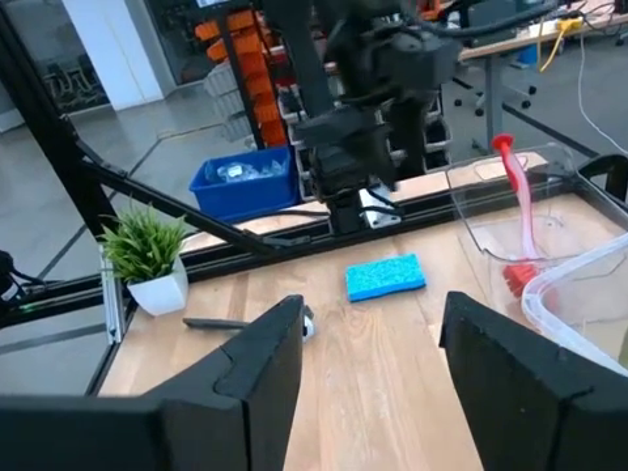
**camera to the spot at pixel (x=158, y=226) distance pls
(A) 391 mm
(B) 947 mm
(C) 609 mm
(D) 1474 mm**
C

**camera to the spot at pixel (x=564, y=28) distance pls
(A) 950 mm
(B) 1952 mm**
B

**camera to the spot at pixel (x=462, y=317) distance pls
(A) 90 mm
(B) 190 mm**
A

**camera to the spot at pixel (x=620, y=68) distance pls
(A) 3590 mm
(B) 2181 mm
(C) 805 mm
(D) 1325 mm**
A

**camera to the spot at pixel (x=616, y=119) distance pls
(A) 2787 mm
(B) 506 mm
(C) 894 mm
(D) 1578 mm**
A

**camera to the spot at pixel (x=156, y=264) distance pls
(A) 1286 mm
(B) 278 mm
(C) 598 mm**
C

